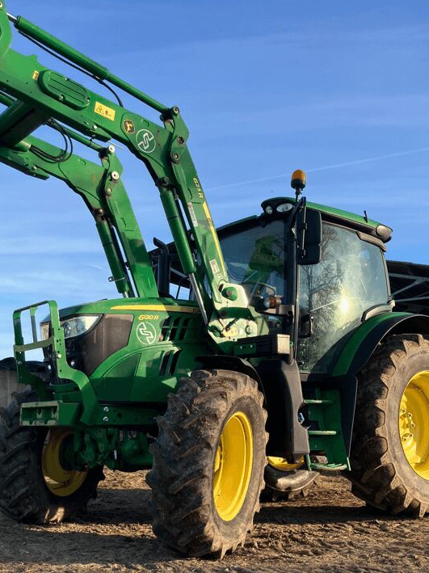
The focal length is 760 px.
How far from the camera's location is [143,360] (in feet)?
19.9

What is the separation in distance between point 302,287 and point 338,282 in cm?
50

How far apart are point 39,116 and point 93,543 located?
3401 mm

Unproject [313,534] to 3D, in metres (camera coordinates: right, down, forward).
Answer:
(0.81, 2.02, 6.07)

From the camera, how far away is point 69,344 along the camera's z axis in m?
6.20

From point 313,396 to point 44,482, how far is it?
8.02 feet

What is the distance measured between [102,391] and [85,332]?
0.50 meters

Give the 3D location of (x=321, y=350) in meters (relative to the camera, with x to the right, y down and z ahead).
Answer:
(0.97, 0.58, 6.81)

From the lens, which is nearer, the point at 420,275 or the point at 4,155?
the point at 4,155

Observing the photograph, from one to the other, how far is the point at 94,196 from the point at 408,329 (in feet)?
10.9

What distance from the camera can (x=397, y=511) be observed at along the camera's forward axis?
6456 mm

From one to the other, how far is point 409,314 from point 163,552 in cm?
332

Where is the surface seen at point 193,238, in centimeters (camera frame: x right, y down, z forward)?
(-17, -40, 637)

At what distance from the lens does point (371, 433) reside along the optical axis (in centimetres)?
623

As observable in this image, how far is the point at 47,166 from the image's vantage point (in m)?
6.82

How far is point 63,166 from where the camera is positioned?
6.88m

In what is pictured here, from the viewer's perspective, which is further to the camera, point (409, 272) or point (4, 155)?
point (409, 272)

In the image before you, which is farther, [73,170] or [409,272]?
[409,272]

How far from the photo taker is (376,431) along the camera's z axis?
244 inches

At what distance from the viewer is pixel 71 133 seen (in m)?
6.67

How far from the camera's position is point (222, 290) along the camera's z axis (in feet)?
20.8
